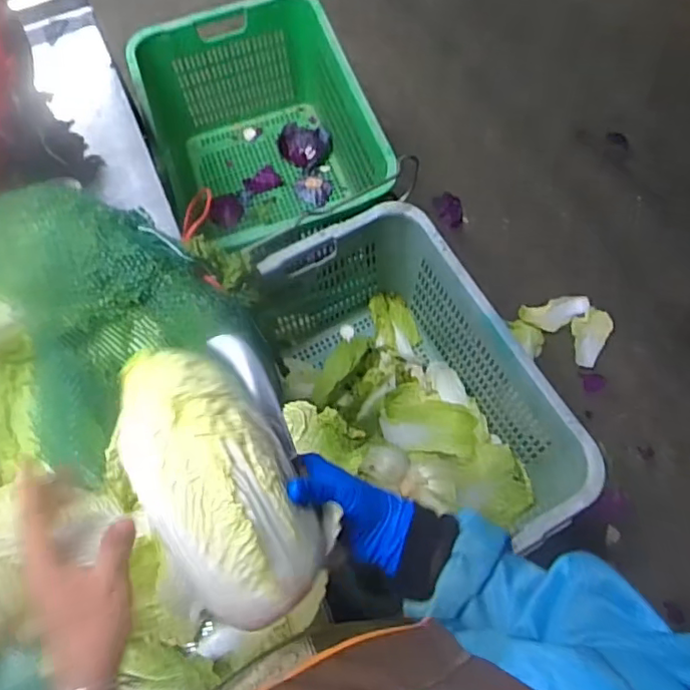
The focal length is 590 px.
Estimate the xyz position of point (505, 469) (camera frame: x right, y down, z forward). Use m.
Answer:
(0.293, 0.227, 1.075)

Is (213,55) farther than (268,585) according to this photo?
Yes

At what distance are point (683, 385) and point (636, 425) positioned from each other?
0.142 meters

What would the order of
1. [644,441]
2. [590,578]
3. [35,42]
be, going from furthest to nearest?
[644,441] → [35,42] → [590,578]

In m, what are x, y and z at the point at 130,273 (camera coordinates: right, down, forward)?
(-0.222, -0.074, 0.612)

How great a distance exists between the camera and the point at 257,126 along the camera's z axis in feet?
5.291

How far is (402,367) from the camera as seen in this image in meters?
1.226

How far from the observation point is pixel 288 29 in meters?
1.445

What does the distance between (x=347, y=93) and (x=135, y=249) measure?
2.698ft

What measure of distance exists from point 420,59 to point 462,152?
2.211 feet

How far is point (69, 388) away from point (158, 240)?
0.592 feet

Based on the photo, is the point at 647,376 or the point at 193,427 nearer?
the point at 193,427

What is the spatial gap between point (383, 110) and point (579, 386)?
113.7 cm

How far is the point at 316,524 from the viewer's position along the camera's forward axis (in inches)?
17.58

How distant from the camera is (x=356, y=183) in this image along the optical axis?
4.613ft

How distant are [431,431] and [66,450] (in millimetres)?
695

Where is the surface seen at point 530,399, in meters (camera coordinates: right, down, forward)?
(0.301, 0.089, 0.962)

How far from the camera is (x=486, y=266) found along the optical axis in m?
1.812

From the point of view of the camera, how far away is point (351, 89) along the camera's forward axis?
124.0 centimetres

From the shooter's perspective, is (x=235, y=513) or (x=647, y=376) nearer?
(x=235, y=513)

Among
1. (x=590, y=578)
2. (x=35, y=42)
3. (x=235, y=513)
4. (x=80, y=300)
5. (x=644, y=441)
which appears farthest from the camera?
(x=644, y=441)

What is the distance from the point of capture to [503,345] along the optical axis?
0.962m

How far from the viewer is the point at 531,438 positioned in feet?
3.344
